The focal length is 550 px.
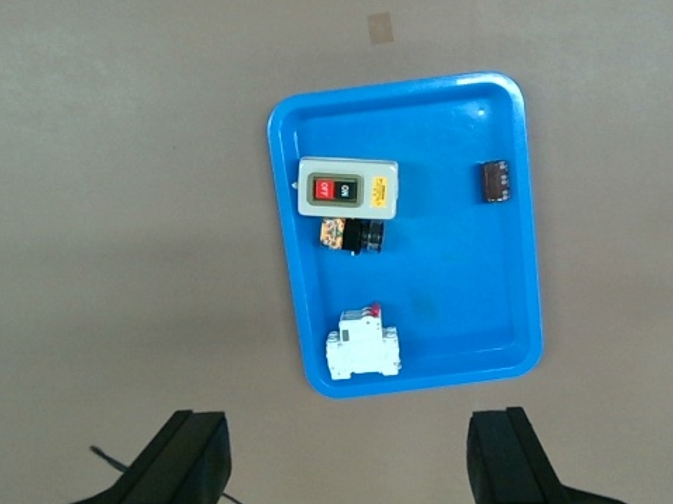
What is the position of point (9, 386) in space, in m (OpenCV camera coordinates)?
(-0.382, 0.158, 0.675)

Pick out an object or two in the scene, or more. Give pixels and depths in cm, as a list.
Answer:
- blue tray [450,171]: 58.0 cm

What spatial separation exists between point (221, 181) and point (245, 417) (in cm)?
28.0

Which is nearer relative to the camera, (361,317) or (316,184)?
(316,184)

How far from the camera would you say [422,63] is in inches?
22.04

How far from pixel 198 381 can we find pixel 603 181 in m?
0.513

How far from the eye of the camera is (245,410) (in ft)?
2.166

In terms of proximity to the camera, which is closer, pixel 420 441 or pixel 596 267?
pixel 596 267

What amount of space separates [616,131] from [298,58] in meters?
0.349

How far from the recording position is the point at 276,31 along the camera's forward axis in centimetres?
56.5

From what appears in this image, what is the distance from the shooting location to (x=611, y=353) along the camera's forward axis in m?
0.612

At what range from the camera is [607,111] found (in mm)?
555

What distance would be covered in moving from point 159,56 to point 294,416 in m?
0.429

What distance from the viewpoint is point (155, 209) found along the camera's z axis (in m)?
0.615

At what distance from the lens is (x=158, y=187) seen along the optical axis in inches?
24.00

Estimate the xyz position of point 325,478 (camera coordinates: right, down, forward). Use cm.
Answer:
(-1.3, 27.5, 67.3)

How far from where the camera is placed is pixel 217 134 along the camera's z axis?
0.592 meters

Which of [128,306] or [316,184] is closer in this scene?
[316,184]
